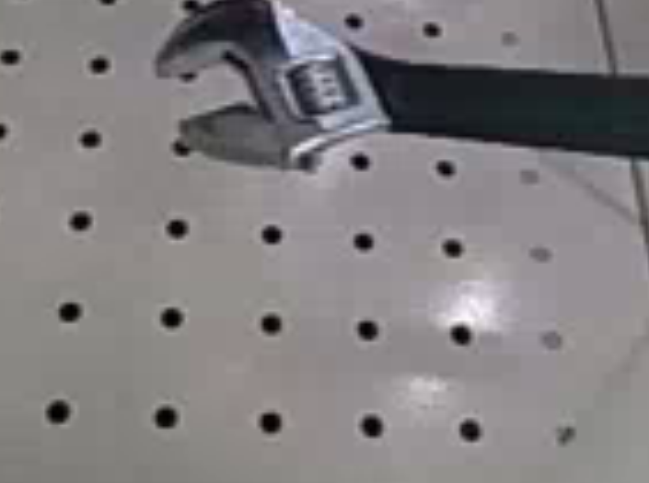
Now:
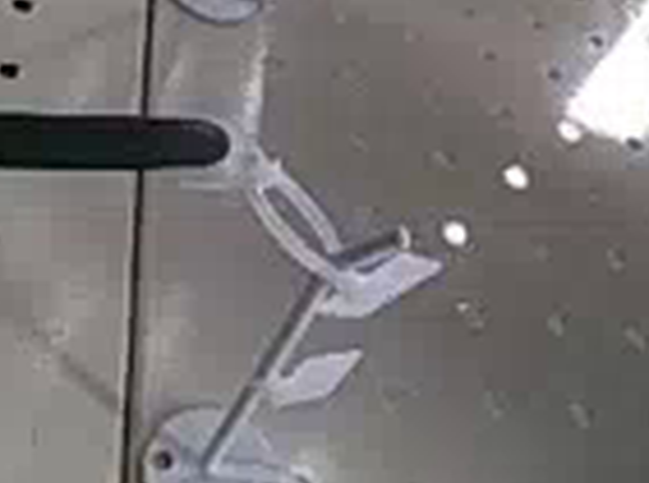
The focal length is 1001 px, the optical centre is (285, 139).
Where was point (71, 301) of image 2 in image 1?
hidden
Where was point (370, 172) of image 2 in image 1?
out of view
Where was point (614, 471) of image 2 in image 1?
out of view
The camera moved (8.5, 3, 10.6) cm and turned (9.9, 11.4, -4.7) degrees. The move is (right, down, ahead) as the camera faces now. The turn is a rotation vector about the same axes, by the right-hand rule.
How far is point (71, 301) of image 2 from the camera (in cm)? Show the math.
Match in image 1: hidden, so can't triangulate
Depth ≈ 24.4 cm
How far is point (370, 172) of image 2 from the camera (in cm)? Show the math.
Match in image 1: out of view, so can't triangulate
Depth ≈ 31.4 cm
